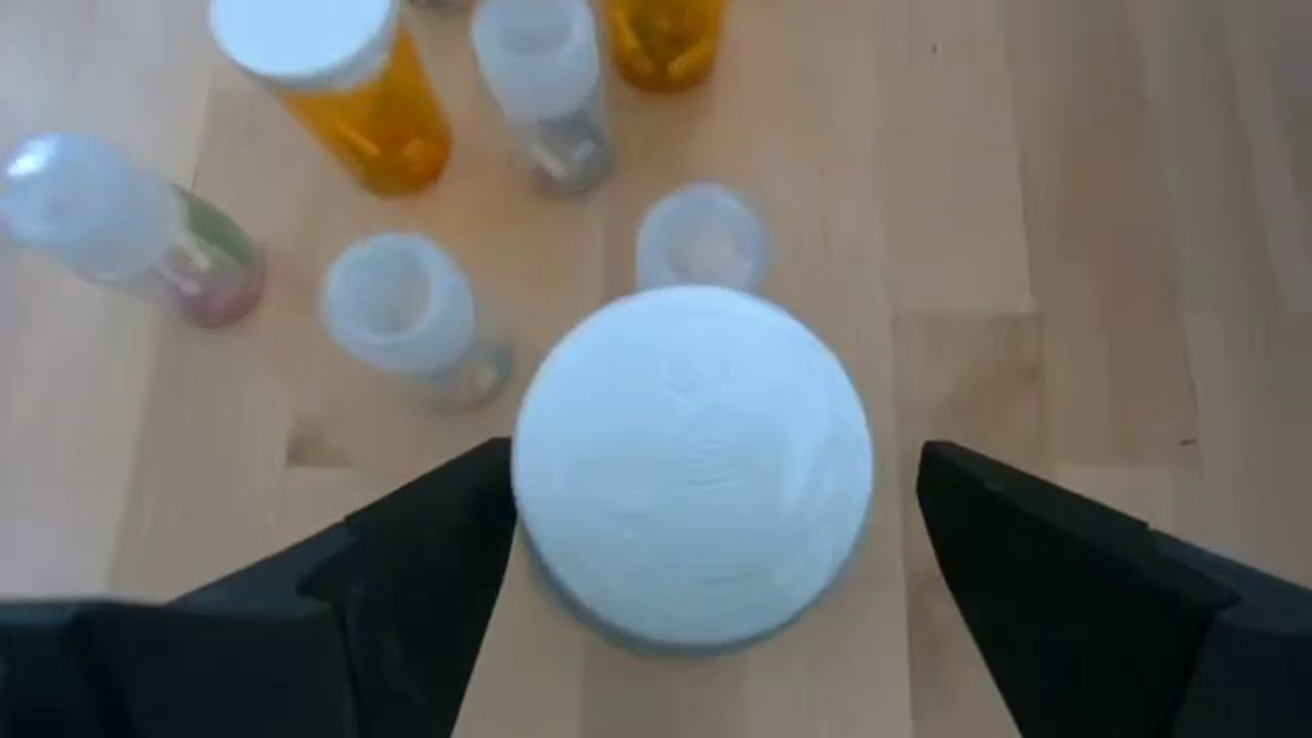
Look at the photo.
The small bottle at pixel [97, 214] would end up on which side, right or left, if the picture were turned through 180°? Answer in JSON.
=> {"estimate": "right"}
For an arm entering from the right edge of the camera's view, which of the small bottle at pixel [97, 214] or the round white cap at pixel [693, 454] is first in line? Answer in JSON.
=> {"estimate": "the round white cap"}
